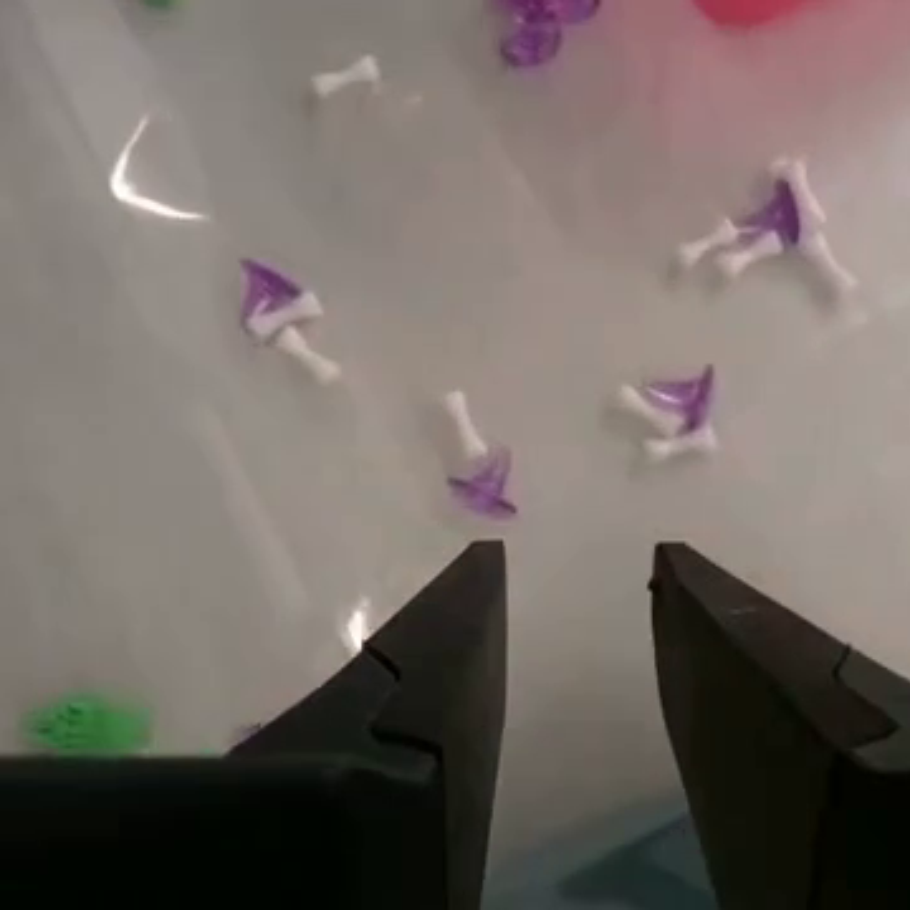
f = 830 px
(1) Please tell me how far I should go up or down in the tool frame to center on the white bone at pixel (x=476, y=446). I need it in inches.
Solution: Down 1.6 in.
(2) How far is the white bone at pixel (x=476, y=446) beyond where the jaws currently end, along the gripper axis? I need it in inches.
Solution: Approximately 6.4 in.
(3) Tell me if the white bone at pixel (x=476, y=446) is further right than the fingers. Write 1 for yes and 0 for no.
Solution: 0
